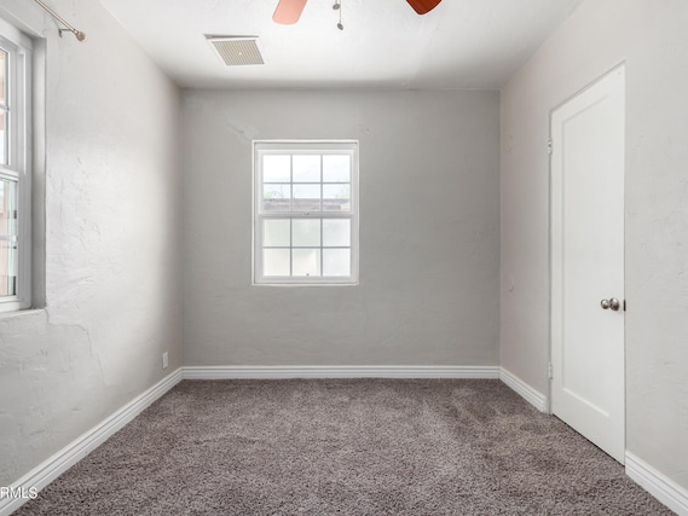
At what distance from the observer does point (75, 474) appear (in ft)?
6.49

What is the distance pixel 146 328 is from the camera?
2.92 meters

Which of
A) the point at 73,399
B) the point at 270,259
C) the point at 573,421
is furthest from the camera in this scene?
the point at 270,259

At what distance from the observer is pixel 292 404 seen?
9.69 feet

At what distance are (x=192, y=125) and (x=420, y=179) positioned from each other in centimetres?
214

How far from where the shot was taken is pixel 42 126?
1.91 meters

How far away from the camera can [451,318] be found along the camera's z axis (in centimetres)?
359

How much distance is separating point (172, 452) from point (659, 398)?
99.0 inches

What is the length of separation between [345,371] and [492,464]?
1.68 m

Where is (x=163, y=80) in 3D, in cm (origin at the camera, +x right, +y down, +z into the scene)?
(-149, -147, 319)

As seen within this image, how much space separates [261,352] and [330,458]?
160 centimetres

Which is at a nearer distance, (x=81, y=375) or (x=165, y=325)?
(x=81, y=375)

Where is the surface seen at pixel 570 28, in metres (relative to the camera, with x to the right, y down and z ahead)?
(1.44, -1.47, 2.49)

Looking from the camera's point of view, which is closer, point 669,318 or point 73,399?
point 669,318

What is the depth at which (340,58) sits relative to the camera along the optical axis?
9.84 ft

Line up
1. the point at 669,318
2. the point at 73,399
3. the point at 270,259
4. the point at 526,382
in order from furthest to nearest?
1. the point at 270,259
2. the point at 526,382
3. the point at 73,399
4. the point at 669,318

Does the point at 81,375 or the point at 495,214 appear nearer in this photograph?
the point at 81,375

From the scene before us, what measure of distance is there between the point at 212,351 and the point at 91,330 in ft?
4.62

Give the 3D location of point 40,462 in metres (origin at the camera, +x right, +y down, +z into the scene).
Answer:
(-1.47, 0.99, 1.86)

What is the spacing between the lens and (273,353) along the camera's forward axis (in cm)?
357

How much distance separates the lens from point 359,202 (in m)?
3.57

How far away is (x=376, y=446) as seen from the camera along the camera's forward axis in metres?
2.29

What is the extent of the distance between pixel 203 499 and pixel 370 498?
77 centimetres
